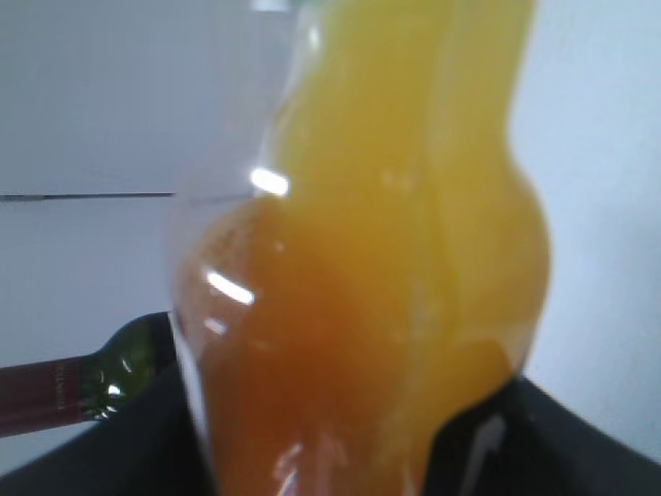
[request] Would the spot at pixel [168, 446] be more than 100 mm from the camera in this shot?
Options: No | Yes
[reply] No
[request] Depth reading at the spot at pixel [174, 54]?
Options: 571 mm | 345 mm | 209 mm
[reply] 345 mm
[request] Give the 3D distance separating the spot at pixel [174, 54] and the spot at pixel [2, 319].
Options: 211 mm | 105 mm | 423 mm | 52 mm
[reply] 211 mm
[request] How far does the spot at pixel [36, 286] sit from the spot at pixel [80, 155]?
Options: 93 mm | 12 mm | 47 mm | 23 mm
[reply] 93 mm
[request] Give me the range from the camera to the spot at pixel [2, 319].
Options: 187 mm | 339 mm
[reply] 339 mm
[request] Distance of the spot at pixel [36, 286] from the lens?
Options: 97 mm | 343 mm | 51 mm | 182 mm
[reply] 343 mm
